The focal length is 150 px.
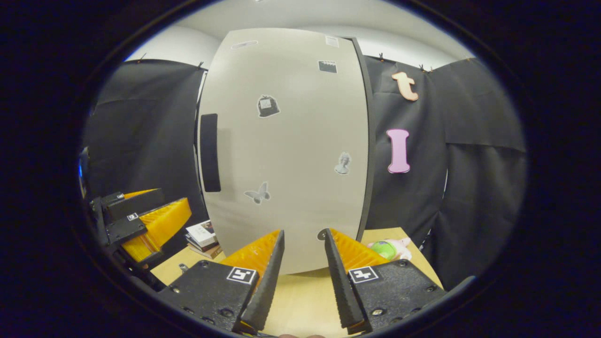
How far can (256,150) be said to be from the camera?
0.893ft

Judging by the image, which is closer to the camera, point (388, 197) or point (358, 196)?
point (358, 196)

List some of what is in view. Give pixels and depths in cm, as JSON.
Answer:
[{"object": "door", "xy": [286, 150], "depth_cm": 28.8}]

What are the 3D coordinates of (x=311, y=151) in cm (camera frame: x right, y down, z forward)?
(2.0, -4.7, 30.1)

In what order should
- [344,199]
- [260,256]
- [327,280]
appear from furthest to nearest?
[327,280] → [344,199] → [260,256]

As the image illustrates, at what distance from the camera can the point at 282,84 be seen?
0.26 m

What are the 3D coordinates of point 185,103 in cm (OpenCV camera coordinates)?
(-72.7, -48.4, 64.0)

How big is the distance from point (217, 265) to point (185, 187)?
0.84 metres

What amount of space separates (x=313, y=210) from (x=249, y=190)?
0.15 metres

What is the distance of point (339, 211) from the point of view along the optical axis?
13.56 inches

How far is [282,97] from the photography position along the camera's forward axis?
26.7cm

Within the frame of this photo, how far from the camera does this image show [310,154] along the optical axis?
30.1 cm

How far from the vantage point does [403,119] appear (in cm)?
77.7

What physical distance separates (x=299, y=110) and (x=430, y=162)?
102.2 cm

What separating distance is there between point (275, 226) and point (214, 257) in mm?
477

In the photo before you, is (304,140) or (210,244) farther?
(210,244)

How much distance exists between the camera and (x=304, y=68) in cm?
26.5

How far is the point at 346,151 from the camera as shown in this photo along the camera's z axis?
32.0 cm
